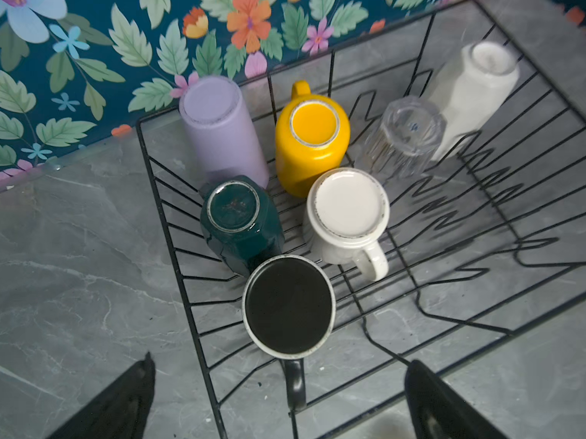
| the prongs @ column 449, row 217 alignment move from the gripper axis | right 0.239 m / down 0.057 m |
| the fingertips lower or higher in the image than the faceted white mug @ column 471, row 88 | lower |
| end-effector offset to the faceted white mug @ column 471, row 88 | right 0.203 m / up 0.091 m / forward 0.234 m |
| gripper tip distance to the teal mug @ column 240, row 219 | 0.142 m |
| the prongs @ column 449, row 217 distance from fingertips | 0.357 m |
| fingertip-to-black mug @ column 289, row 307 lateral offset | right 0.010 m |
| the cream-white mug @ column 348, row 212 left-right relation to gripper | right |
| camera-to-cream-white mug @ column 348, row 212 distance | 0.251 m |
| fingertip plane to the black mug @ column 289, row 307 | 0.103 m |
